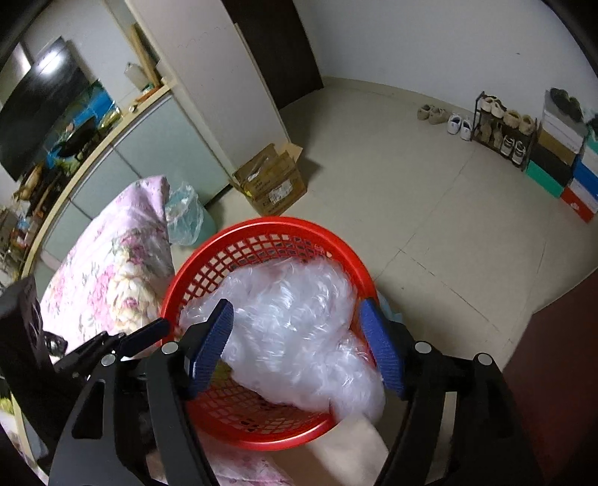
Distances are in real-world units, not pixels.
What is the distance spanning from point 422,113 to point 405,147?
38.1 centimetres

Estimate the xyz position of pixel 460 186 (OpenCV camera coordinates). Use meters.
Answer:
(0.797, -0.287, 0.889)

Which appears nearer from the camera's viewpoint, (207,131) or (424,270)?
(424,270)

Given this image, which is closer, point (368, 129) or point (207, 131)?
point (207, 131)

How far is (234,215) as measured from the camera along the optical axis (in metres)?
1.24

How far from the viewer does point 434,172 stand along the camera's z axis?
38.42 inches

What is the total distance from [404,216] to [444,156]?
0.50 metres

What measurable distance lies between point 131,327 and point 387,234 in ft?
2.99

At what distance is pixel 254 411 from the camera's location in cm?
18.3

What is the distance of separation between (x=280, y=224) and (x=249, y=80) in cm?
90.0

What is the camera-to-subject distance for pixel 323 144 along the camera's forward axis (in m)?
1.34

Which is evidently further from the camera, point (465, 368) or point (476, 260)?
point (476, 260)

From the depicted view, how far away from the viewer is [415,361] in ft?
0.23

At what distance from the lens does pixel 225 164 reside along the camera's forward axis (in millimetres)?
1129

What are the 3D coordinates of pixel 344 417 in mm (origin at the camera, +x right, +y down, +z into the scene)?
(31, 112, 117)

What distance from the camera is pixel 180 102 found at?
33.01 inches

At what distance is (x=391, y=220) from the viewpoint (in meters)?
0.93

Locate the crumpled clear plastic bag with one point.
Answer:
(299,329)
